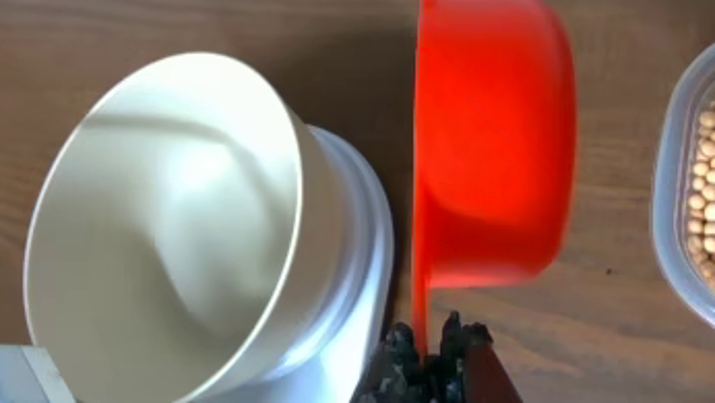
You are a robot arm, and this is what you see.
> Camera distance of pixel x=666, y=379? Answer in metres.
0.283
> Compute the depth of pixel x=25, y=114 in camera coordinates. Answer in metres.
0.570
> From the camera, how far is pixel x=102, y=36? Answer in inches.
21.6
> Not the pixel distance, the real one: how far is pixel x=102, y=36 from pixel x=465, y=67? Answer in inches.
20.4
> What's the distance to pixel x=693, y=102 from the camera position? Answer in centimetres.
23.8
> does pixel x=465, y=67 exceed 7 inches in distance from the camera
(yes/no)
No.
